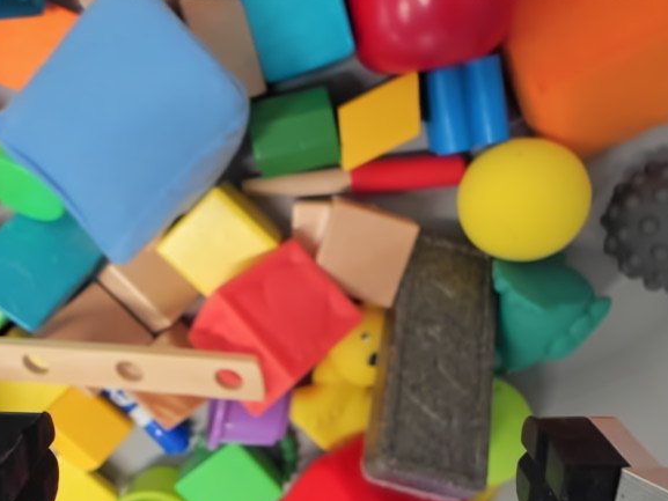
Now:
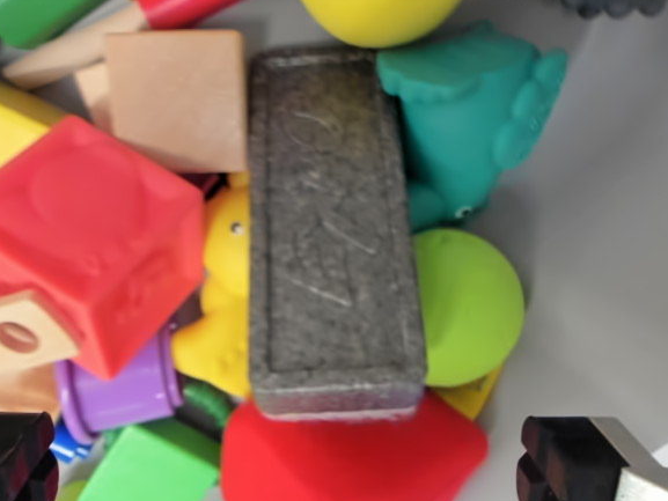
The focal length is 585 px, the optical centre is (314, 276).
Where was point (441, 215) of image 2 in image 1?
[498, 369]
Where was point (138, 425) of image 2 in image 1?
[242, 445]
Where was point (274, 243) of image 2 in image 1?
[405, 368]
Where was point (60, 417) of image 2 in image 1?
[180, 419]
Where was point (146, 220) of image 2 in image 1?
[328, 328]
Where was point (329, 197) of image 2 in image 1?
[444, 347]
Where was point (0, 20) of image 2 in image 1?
[267, 163]
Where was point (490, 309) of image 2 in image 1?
[516, 445]
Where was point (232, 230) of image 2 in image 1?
[361, 338]
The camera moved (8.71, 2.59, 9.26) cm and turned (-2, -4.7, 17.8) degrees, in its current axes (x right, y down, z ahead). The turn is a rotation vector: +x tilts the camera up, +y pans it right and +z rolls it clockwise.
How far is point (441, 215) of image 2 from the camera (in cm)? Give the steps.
Same point in image 1: (498, 369)
Lens distortion: small
Without the rotation = (498, 369) rotated by (2, 4.7, -17.8) degrees = (568, 281)
Shift in x = 568 - 441 = 127 px
Pixels from centre = 568 - 314 = 254 px
Depth = (focal length · move right - pixels from centre · move ahead) / shift = (585 · 8.71 - 254 · 9.26) / 127 = (5095.35 - 2352.04) / 127 = 2743.31 / 127 = 21.6 cm
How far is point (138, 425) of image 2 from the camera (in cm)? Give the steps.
Same point in image 1: (242, 445)
Lens distortion: small
Without the rotation = (242, 445) rotated by (2, 4.7, -17.8) degrees = (341, 429)
Shift in x = 341 - 138 = 203 px
Pixels from centre = 341 - 314 = 27 px
Depth = (focal length · move right - pixels from centre · move ahead) / shift = (585 · 8.71 - 27 · 9.26) / 203 = (5095.35 - 250.02) / 203 = 4845.33 / 203 = 23.9 cm
